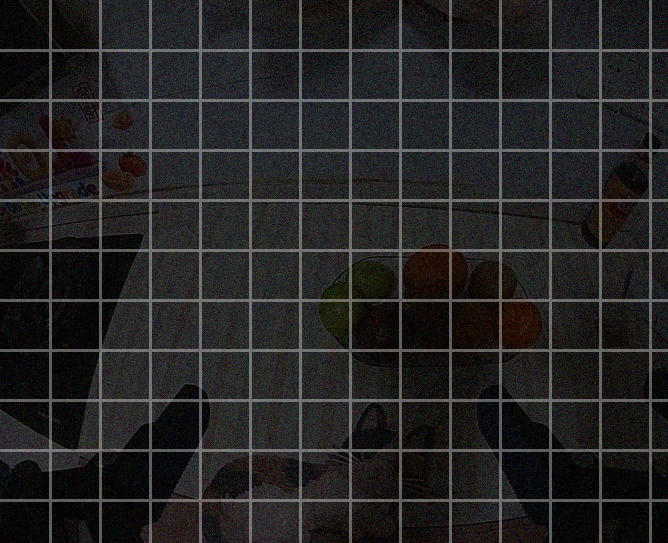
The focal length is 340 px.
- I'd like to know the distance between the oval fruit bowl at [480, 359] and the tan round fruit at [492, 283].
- approximately 9.6 centimetres
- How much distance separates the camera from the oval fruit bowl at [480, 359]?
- approximately 37.8 centimetres
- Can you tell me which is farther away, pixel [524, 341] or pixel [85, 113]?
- pixel [85, 113]
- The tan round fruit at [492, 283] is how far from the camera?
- approximately 38.9 centimetres
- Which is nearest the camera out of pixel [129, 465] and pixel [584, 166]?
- pixel [129, 465]
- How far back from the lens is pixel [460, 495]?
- approximately 30.6 centimetres
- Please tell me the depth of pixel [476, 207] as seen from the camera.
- approximately 53.8 centimetres
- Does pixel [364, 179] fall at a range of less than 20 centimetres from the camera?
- nope
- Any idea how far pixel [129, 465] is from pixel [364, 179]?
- approximately 52.0 centimetres
